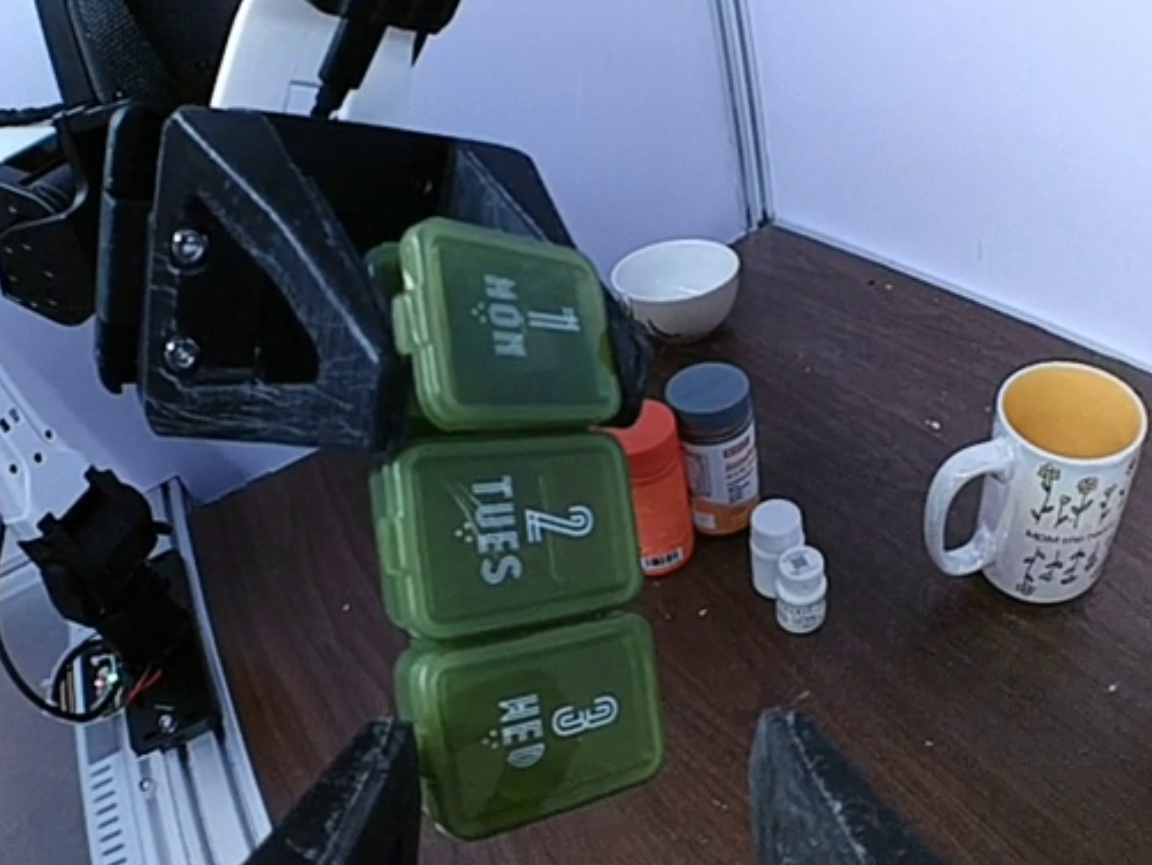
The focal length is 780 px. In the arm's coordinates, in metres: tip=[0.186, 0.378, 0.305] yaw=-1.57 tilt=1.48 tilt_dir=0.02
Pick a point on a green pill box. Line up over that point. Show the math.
Green pill box: at (534, 725)
Where the gripper would land: (612, 814)
Gap right in the image: about -0.009 m
Gap up in the image: about 0.008 m
Image right, in the arm's axes = (cos(yaw), sin(yaw)) = (cos(-1.57), sin(-1.57)) = (0.001, -1.000)
Image up, in the arm's axes = (-sin(yaw), cos(yaw)) = (1.000, 0.001)
Move = gap right * image right + gap up * image up = -0.009 * (0.001, -1.000) + 0.008 * (1.000, 0.001) = (0.008, 0.009) m
New position = tip + move = (0.186, 0.378) + (0.008, 0.009) = (0.194, 0.387) m
Distance to move = sqrt(0.008^2 + 0.009^2) = 0.012 m
Lined up before the move (within 0.02 m)? 0.012 < 0.02, so yes
